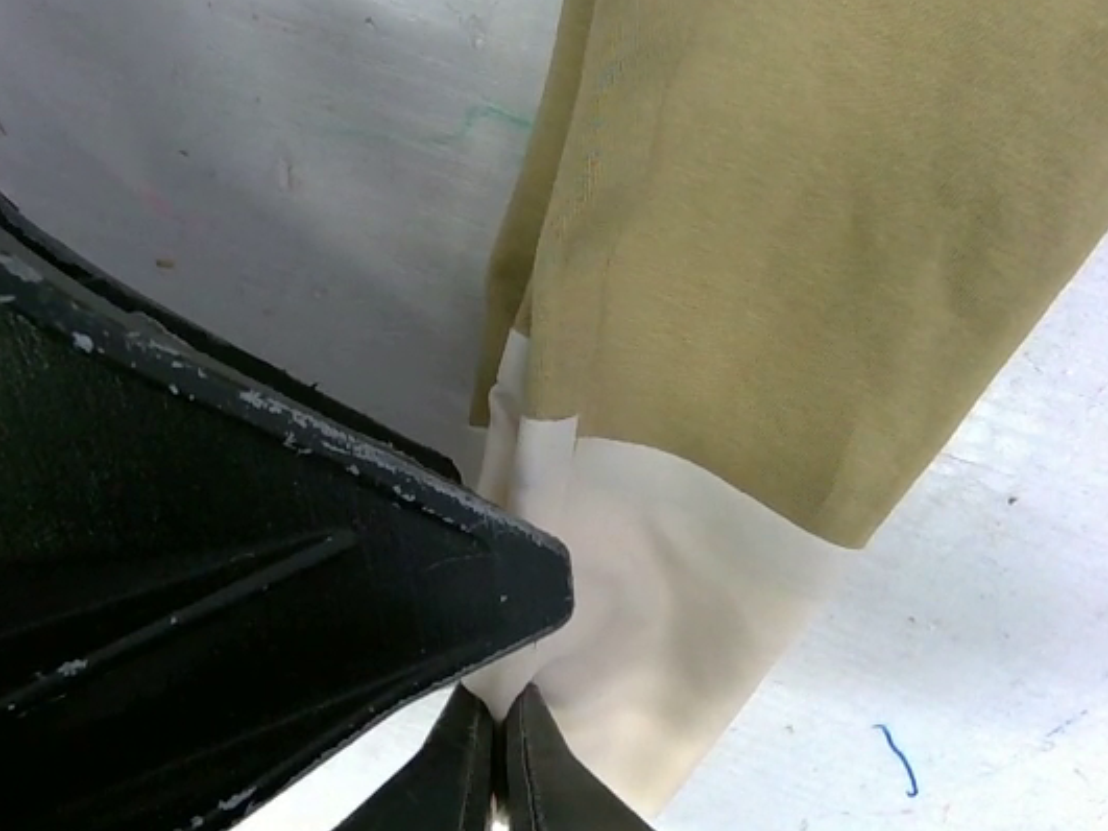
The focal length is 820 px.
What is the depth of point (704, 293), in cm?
12.2
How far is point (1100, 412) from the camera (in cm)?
13.5
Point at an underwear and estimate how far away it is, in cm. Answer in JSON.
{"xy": [825, 234], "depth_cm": 11.5}
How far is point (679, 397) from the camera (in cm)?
13.0
